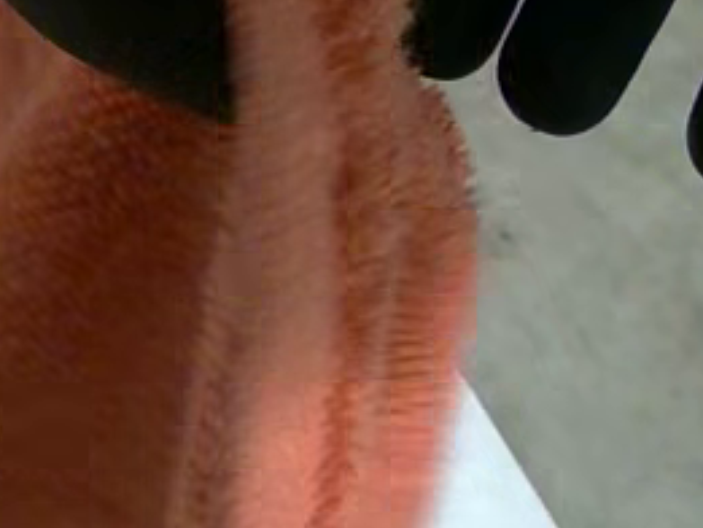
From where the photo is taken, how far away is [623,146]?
25.88 inches

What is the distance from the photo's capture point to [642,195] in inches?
25.81

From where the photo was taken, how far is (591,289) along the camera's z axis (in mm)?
681

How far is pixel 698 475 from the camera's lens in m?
0.66

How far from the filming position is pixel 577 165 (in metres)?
0.67

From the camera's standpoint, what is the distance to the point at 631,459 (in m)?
0.68

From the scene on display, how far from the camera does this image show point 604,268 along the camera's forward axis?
0.67 meters

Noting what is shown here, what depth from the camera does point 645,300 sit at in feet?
2.18

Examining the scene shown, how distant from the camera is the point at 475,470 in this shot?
66.7 centimetres
